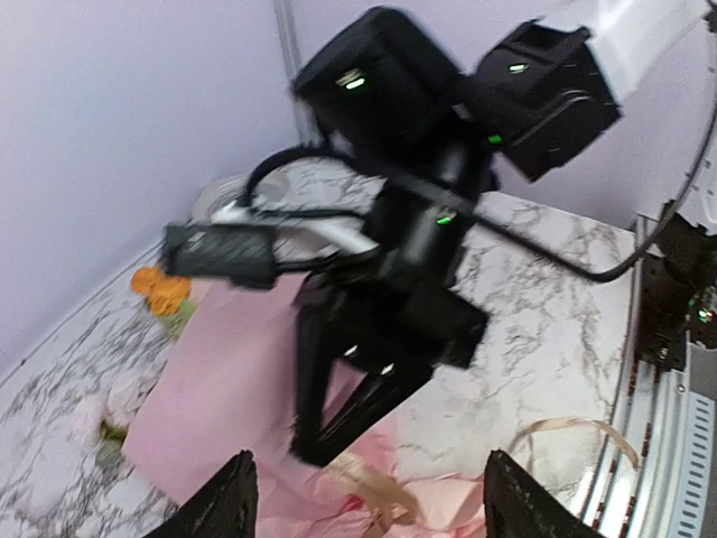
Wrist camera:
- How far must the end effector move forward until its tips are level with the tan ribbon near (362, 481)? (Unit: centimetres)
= 6
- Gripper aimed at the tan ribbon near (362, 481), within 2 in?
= No.
